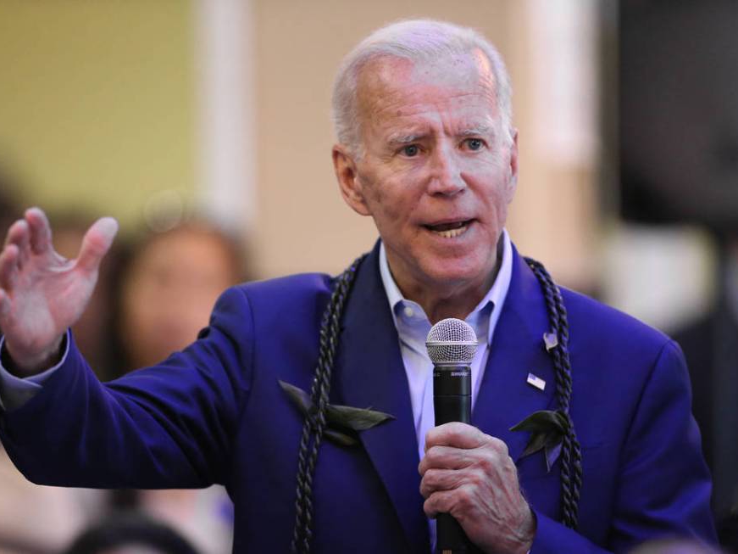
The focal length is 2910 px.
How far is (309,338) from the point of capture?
21.3 ft

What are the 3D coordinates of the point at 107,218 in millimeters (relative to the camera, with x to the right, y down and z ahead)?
(-505, -113, 5619)

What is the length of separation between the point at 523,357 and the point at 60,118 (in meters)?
14.9

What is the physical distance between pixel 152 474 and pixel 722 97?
4594mm

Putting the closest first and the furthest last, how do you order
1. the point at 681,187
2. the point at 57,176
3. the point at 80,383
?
the point at 80,383 → the point at 681,187 → the point at 57,176

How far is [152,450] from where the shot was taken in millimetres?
5998

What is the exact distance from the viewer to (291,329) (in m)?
6.47

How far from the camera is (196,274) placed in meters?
11.6

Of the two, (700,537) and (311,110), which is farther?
(311,110)

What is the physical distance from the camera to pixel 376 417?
617 cm

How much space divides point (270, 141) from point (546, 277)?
1526 cm

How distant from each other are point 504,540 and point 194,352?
1059mm

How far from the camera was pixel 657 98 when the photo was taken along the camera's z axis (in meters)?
10.3

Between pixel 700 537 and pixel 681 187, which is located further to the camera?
pixel 681 187

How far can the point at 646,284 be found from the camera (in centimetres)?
2218

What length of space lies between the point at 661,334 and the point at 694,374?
15.0ft

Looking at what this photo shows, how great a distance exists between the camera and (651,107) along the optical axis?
10348mm

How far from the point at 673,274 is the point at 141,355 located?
11458 millimetres

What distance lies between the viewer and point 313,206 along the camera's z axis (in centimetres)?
2197

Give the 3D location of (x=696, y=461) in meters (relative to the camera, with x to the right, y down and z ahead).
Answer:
(0.70, 0.39, 6.19)

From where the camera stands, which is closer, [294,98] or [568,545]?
[568,545]

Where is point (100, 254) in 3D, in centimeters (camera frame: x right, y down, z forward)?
(-51, -4, 549)

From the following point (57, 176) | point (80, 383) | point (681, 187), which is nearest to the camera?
point (80, 383)
